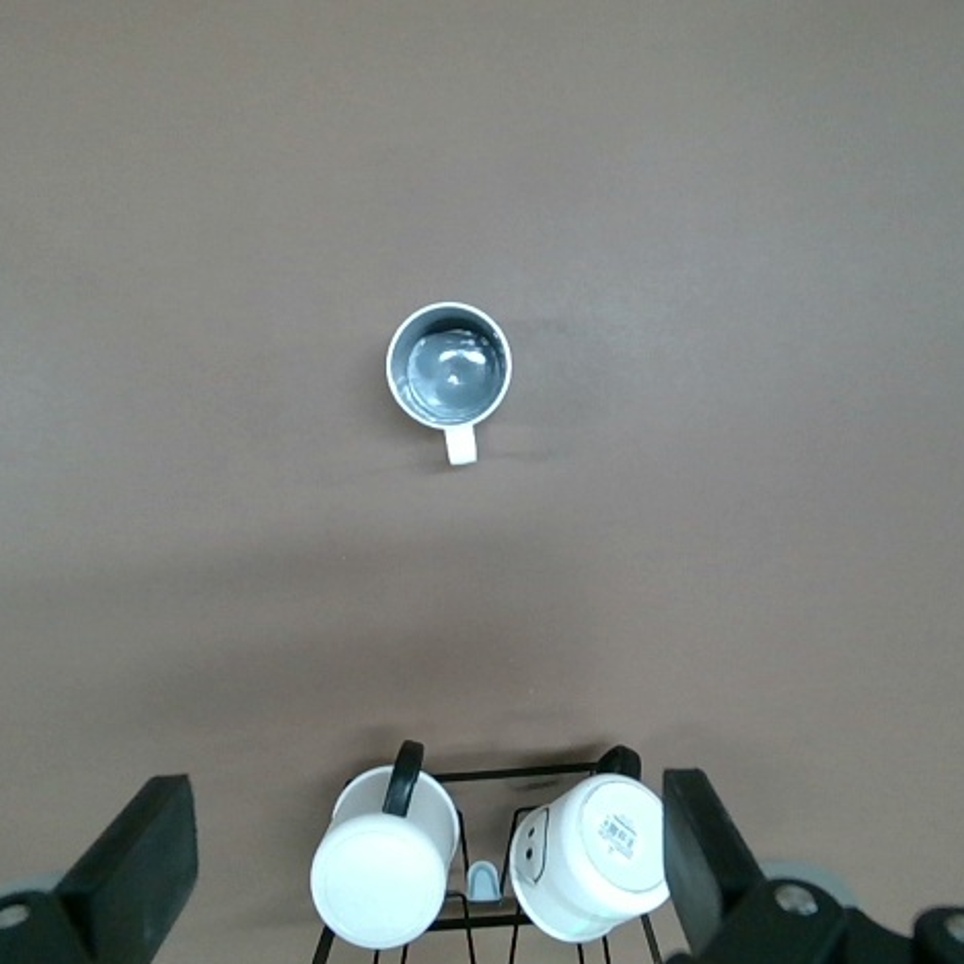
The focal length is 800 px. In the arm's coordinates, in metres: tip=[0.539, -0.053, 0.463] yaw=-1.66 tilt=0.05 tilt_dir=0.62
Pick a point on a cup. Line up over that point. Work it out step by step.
Cup: at (447, 360)
Where the gripper would land: (480, 524)
Offset right in the image ~ -0.023 m
Offset up in the image ~ 0.124 m
Image right, in the arm's axes = (cos(yaw), sin(yaw)) = (cos(-1.66), sin(-1.66)) = (-0.089, -0.996)
Image up, in the arm's axes = (-sin(yaw), cos(yaw)) = (0.996, -0.089)
Move = offset right * image right + offset up * image up = -0.023 * (-0.089, -0.996) + 0.124 * (0.996, -0.089) = (0.126, 0.012) m
New position = tip + move = (0.539, -0.053) + (0.126, 0.012) = (0.665, -0.041) m
Length of the move = sqrt(0.126**2 + 0.012**2) = 0.127 m
Lined up before moving (within 0.02 m)? 0.127 >= 0.02, so no
